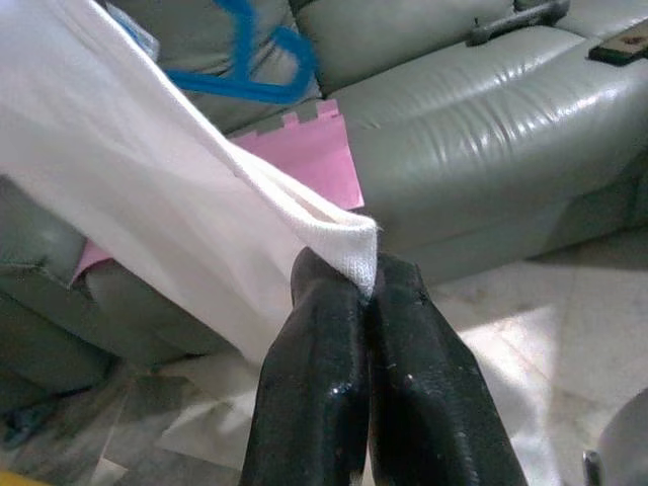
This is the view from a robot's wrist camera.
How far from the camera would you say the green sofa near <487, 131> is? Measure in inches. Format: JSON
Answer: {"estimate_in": 28.3}
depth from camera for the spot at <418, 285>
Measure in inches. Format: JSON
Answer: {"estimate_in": 2.9}
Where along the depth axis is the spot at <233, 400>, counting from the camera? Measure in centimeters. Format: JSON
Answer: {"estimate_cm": 99.0}
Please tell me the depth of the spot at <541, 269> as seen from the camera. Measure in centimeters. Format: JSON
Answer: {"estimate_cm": 94.5}
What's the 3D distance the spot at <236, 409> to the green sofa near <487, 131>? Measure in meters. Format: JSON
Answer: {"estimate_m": 0.815}
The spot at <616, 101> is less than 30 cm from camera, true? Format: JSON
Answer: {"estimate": false}
